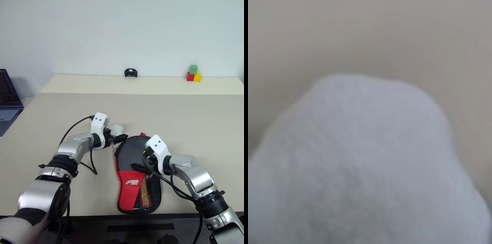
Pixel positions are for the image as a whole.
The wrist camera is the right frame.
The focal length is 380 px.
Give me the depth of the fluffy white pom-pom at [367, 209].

Approx. 7 cm

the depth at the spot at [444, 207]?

Approx. 7 cm

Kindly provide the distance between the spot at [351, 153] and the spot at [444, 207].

Approx. 2 cm

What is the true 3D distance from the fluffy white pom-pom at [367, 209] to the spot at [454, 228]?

Approx. 2 cm

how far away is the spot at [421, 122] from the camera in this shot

Approx. 8 cm

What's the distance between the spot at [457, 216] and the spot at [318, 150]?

Approx. 3 cm

